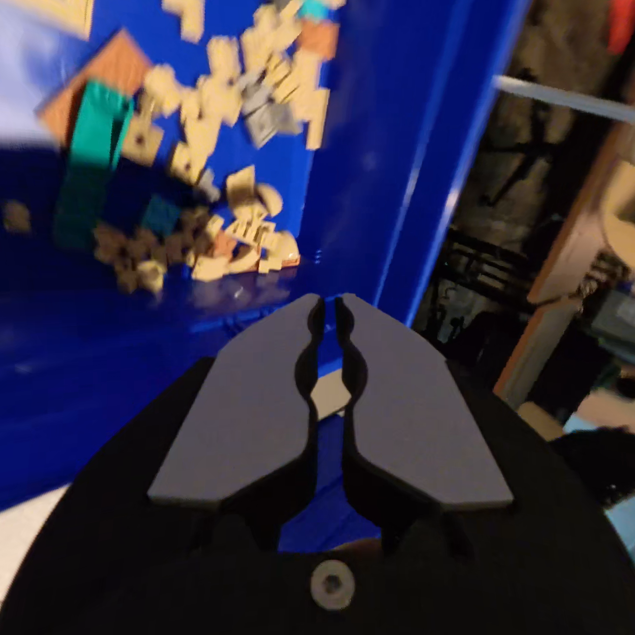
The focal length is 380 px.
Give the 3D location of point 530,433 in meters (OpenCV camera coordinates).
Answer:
(0.044, 0.024, 0.075)

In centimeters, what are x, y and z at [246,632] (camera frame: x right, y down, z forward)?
(-0.8, 3.8, 4.5)

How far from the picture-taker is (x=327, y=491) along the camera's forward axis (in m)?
0.350

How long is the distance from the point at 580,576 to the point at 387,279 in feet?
0.627

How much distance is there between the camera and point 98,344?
0.162 m

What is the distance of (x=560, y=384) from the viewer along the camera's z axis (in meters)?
2.079

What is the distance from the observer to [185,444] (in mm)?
73

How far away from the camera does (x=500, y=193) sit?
2.111 meters

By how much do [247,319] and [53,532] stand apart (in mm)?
149

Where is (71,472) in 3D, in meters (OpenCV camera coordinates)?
(-0.074, 0.047, 0.116)

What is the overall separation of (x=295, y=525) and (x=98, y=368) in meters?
0.237

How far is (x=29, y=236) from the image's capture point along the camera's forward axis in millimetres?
166

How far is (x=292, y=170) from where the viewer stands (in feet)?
0.793

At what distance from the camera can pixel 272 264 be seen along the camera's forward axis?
0.256 metres

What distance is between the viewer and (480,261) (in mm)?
1988
